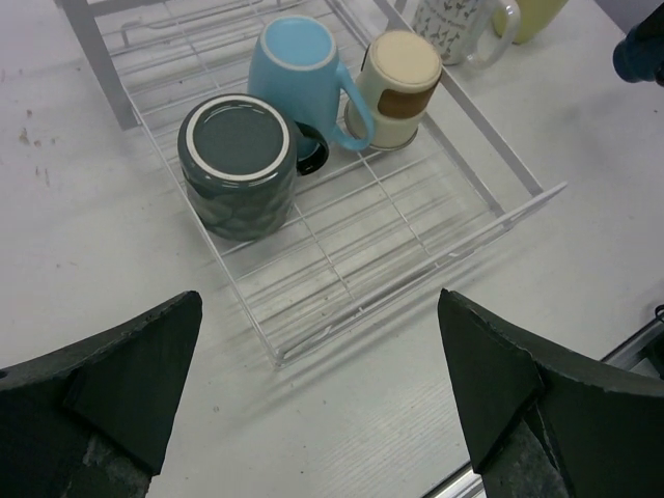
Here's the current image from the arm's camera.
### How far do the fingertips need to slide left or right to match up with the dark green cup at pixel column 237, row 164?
Left 59mm

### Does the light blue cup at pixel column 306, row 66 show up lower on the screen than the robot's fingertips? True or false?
False

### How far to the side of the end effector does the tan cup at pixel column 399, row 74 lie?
Right 60mm

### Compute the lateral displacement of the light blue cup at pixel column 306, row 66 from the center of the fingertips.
Left 13mm

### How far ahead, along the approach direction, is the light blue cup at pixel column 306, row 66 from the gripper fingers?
214mm

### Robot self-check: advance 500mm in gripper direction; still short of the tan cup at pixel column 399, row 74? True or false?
False

